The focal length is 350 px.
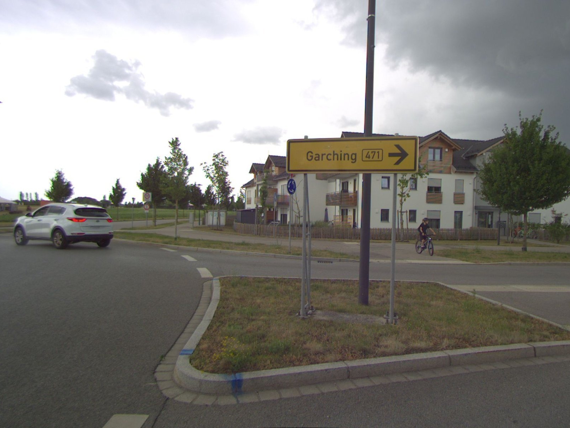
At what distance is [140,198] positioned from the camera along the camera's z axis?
114 feet

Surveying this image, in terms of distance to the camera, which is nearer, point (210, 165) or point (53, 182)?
point (210, 165)

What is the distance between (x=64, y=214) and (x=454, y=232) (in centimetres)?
2696

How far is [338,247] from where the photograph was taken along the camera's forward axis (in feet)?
54.7

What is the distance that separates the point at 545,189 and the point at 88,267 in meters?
19.0

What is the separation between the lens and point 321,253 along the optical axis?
12718 millimetres

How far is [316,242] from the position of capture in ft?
63.1

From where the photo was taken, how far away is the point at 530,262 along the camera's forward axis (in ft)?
39.9

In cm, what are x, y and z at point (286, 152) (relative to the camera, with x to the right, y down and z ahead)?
(3, -82, 487)

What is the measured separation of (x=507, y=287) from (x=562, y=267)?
5.69 m

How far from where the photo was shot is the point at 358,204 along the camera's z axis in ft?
107

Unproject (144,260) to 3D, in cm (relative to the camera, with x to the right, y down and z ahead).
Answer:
(-395, 125, 1005)

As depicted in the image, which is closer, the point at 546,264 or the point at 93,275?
the point at 93,275

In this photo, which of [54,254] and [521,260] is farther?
[521,260]

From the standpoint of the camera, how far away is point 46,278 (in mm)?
7193

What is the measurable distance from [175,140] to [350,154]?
53.9 feet

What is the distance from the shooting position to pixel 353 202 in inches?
1332

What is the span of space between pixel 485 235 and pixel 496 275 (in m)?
23.3

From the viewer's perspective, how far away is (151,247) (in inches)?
534

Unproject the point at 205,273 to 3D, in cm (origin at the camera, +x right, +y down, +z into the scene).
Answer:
(-181, 131, 816)

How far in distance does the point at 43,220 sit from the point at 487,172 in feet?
68.3

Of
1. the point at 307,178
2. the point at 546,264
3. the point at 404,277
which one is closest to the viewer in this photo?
the point at 307,178

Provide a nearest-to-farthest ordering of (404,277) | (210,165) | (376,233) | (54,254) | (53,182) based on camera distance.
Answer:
(404,277)
(54,254)
(376,233)
(210,165)
(53,182)
